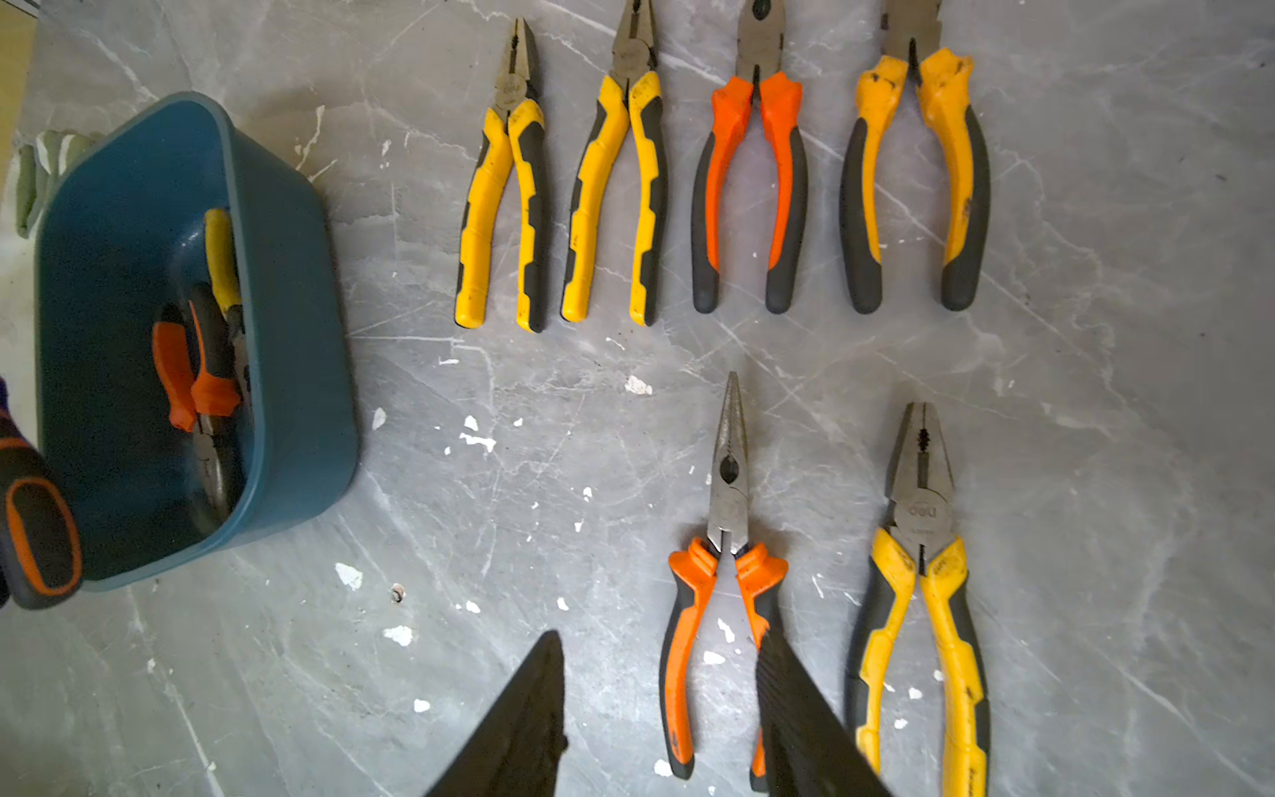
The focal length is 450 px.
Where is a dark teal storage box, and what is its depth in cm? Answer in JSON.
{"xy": [295, 310], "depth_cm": 24.7}
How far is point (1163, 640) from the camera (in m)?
0.173
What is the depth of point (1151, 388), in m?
0.182
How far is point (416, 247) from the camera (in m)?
0.282
